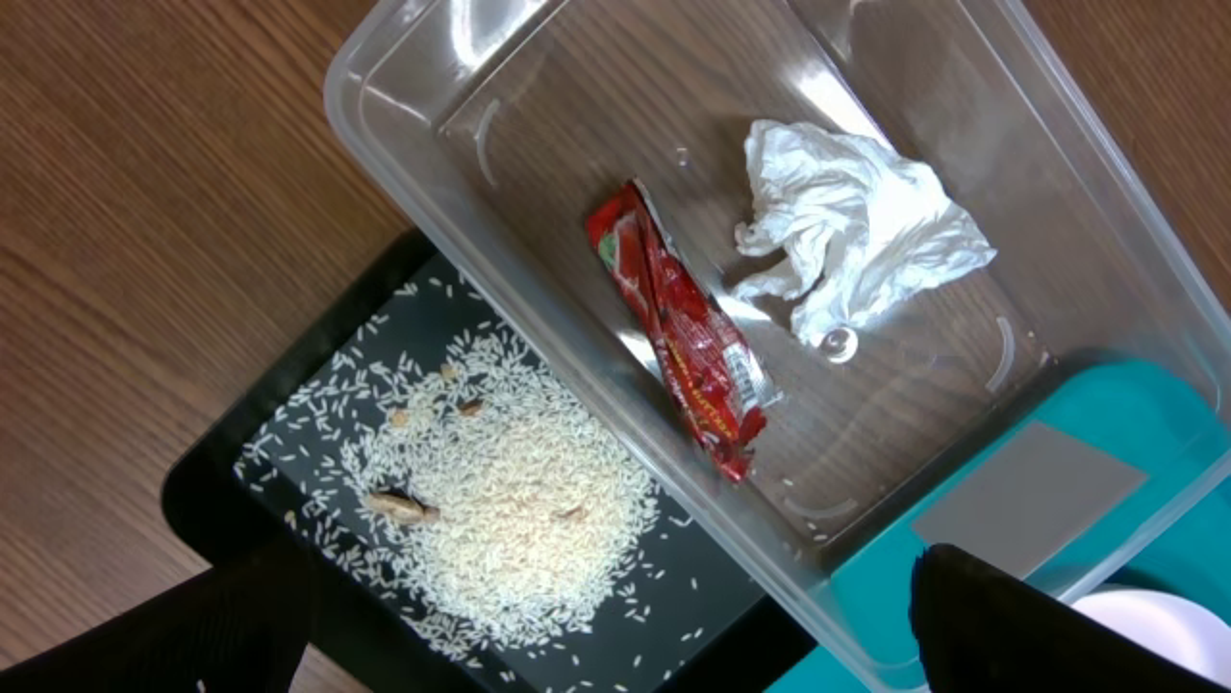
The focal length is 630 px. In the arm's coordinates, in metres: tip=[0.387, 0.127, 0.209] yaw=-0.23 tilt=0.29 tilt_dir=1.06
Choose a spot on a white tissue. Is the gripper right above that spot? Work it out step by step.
White tissue: pixel (866, 222)
Going straight down, the gripper lands at: (587, 380)
Offset right in the image ≈ 0.110 m
Offset up in the image ≈ 0.056 m
Image right, in the arm's axes = (cos(yaw), sin(yaw)) = (cos(-0.23), sin(-0.23)) = (0.974, -0.228)
Image up, in the arm's axes = (-sin(yaw), cos(yaw)) = (0.228, 0.974)
Move = offset right × image right + offset up × image up = 0.110 × (0.974, -0.228) + 0.056 × (0.228, 0.974) = (0.120, 0.029) m
Target = tip + move = (0.387, 0.127) + (0.120, 0.029) = (0.507, 0.156) m
Length of the move = √(0.120² + 0.029²) = 0.123 m
Lined up (within 0.02 m)? 0.123 ≥ 0.02, so no
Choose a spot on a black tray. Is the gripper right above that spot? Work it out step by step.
Black tray: pixel (754, 641)
Going straight down, the gripper lands at: (587, 380)
Offset right in the image ≈ 0.092 m
Offset up in the image ≈ -0.164 m
Image right, in the arm's axes = (cos(yaw), sin(yaw)) = (cos(-0.23), sin(-0.23)) = (0.974, -0.228)
Image up, in the arm's axes = (-sin(yaw), cos(yaw)) = (0.228, 0.974)
Move = offset right × image right + offset up × image up = 0.092 × (0.974, -0.228) + (-0.164) × (0.228, 0.974) = (0.052, -0.181) m
Target = tip + move = (0.387, 0.127) + (0.052, -0.181) = (0.439, -0.054) m
Length of the move = √(0.052² + (-0.181)²) = 0.188 m
Lined up (within 0.02 m)? 0.188 ≥ 0.02, so no
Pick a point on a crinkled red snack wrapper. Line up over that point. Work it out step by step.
Crinkled red snack wrapper: pixel (716, 382)
Going straight down, the gripper lands at: (587, 380)
Offset right in the image ≈ 0.061 m
Offset up in the image ≈ -0.016 m
Image right, in the arm's axes = (cos(yaw), sin(yaw)) = (cos(-0.23), sin(-0.23)) = (0.974, -0.228)
Image up, in the arm's axes = (-sin(yaw), cos(yaw)) = (0.228, 0.974)
Move = offset right × image right + offset up × image up = 0.061 × (0.974, -0.228) + (-0.016) × (0.228, 0.974) = (0.056, -0.029) m
Target = tip + move = (0.387, 0.127) + (0.056, -0.029) = (0.443, 0.098) m
Length of the move = √(0.056² + (-0.029)²) = 0.063 m
Lined up already (within 0.02 m)? 0.063 ≥ 0.02, so no
